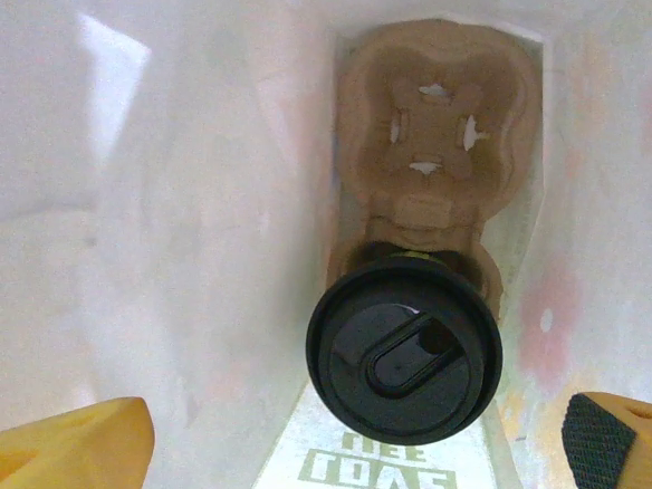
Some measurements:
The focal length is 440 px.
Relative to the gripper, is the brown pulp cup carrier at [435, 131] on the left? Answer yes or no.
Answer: No
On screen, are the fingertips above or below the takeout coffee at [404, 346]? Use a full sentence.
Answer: The fingertips appear below the takeout coffee at [404, 346] in the frame.
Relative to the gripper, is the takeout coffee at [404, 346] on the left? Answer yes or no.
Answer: No
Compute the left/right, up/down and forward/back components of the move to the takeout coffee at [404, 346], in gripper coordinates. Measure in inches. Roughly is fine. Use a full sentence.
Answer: It's 1 in to the right, 2 in down and 3 in forward.
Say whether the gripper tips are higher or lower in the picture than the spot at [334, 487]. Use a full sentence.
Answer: The gripper tips are higher in the picture.
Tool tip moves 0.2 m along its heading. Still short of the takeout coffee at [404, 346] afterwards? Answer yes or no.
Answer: No
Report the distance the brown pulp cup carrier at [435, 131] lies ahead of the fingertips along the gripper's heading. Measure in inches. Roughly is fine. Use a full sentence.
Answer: Along the tool axis, the brown pulp cup carrier at [435, 131] sits beyond the tool tip by 9 in.
